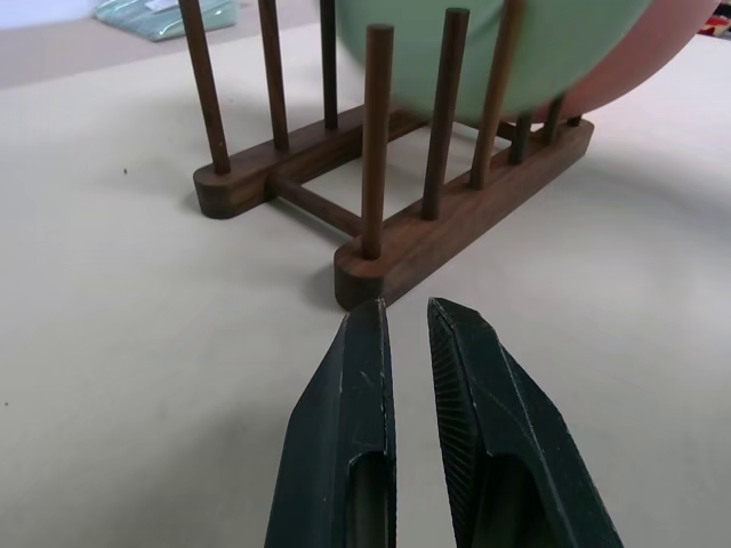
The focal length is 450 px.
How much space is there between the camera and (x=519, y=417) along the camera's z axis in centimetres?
6.4

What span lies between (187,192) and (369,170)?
131mm

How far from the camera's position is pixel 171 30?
46.8 centimetres

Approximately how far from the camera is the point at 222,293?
182 mm

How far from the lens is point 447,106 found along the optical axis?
16.3 centimetres

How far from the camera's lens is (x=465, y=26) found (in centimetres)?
14.6

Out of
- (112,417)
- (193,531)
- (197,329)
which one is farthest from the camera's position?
(197,329)

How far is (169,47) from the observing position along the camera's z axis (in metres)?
0.446

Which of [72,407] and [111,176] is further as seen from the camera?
[111,176]

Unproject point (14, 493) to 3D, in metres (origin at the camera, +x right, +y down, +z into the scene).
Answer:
(-0.094, 0.059, 0.119)

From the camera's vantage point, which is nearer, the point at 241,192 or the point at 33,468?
the point at 33,468

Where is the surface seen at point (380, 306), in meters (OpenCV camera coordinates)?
(0.003, 0.006, 0.093)

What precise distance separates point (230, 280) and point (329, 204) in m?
0.057

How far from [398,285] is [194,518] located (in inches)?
4.10

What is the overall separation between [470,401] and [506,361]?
0.038 feet

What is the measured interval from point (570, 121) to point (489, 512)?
0.266 metres

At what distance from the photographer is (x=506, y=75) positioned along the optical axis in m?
0.180

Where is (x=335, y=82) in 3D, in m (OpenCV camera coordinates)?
(-0.017, -0.107, 0.249)

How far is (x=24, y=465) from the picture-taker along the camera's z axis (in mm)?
125

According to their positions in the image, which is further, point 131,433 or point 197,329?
point 197,329

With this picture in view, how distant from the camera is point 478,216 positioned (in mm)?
212

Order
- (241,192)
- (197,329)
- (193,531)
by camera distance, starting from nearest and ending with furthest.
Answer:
(193,531) → (197,329) → (241,192)

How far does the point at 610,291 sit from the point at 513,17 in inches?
4.66
